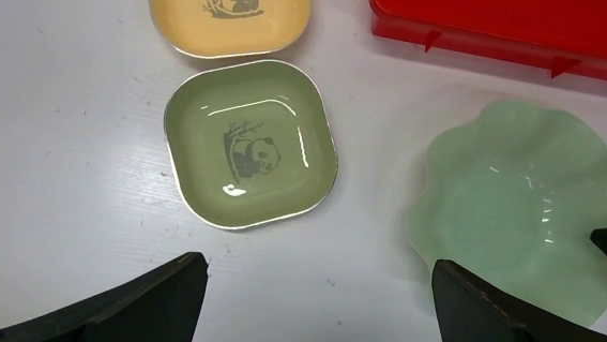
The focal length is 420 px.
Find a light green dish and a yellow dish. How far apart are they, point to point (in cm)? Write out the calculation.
Light green dish: pixel (246, 127), depth ≈ 40.5 cm
Yellow dish: pixel (223, 6), depth ≈ 40.4 cm
Offset in the image plane ≈ 11.9 cm
Depth offset = 40.5 - 40.4 = 0.1 cm
Distance = √(offset in the image plane² + depth offset²) = √(11.9² + 0.1²) = 11.9 cm
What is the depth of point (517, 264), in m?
0.442
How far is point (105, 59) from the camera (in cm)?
38.8
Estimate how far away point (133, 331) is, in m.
0.098
